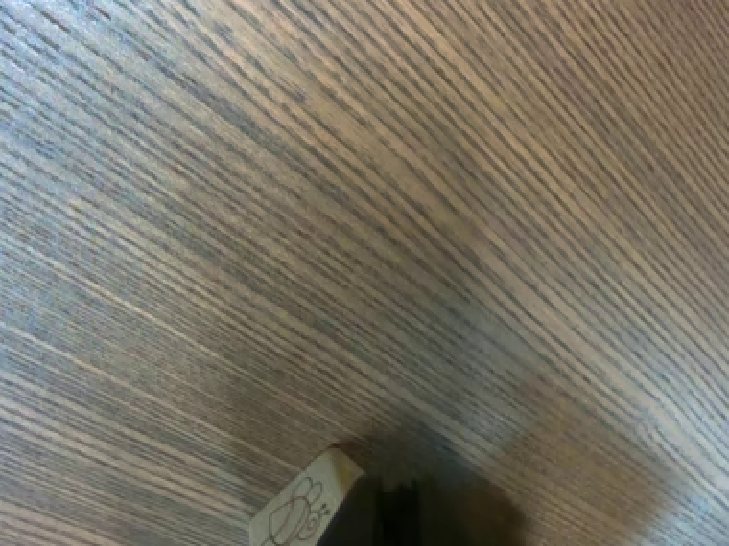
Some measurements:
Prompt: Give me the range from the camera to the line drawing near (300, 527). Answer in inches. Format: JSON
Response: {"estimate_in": 5.6}

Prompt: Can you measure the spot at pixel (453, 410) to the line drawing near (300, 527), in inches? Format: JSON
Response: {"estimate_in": 1.9}

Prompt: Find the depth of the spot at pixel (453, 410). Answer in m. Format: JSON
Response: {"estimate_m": 0.162}

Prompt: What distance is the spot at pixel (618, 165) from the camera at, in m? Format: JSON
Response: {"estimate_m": 0.154}

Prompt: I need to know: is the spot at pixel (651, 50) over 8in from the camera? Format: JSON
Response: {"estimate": false}

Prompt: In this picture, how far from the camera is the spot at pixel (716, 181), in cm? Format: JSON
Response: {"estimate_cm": 16.2}

